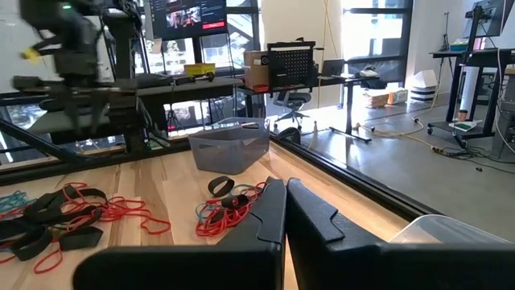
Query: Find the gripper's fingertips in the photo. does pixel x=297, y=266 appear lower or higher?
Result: lower
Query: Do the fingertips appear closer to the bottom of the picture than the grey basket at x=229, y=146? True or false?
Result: true
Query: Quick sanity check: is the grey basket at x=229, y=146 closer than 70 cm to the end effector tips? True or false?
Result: true
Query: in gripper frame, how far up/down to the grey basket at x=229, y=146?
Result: 13.6 cm down
